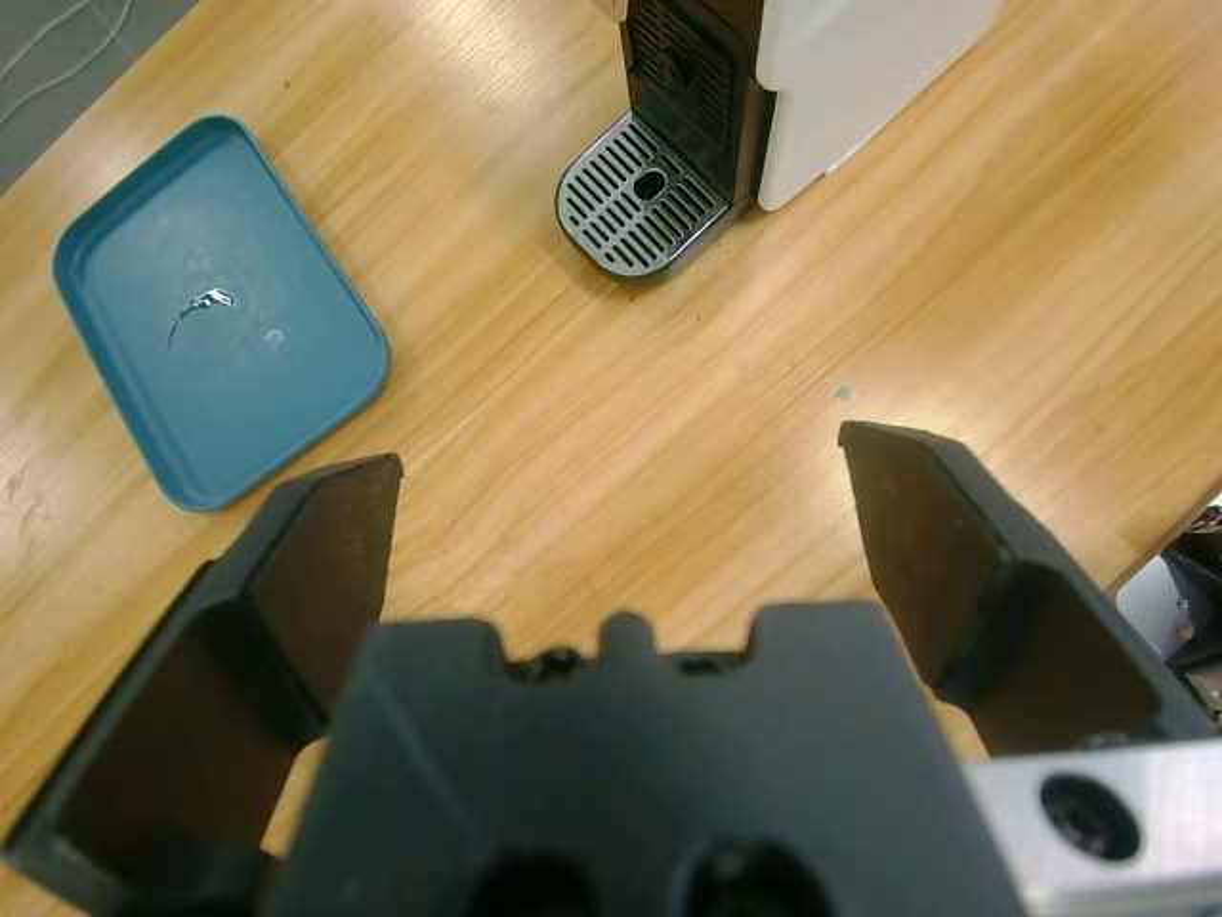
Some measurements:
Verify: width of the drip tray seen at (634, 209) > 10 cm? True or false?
False
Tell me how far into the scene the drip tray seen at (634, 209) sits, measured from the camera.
Around 31.8 cm
